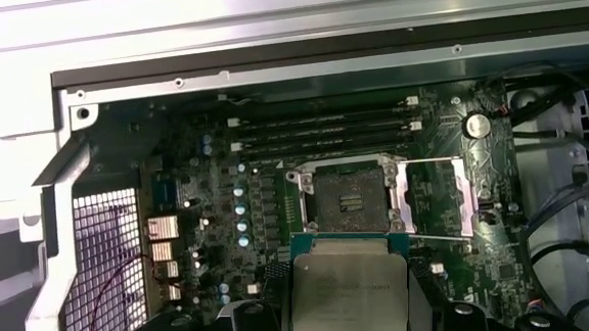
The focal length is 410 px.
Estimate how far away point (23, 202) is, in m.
0.211
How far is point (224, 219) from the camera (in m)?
0.341
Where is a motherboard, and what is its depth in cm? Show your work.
Position in the image: (248, 173)
Edge pixels: (147, 221), (520, 200)
Apparent span = √((520 − 147)² + (221 − 200)²) = 374 px
Physical span ≈ 30.2 cm
Depth = focal length × physical span ÷ apparent span = 410 × 30.2 ÷ 374 = 33.1 cm
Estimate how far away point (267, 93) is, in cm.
33.7
